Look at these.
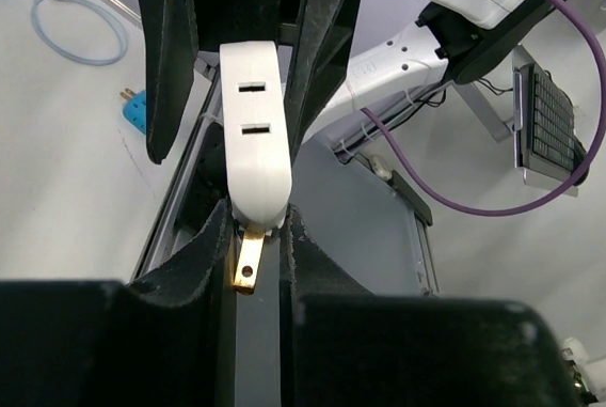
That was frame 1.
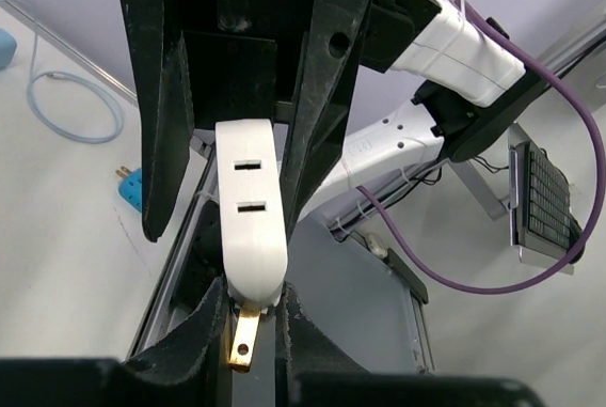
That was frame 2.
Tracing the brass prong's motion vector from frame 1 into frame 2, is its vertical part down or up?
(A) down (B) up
(A) down

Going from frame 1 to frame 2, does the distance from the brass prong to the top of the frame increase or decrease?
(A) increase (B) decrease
(A) increase

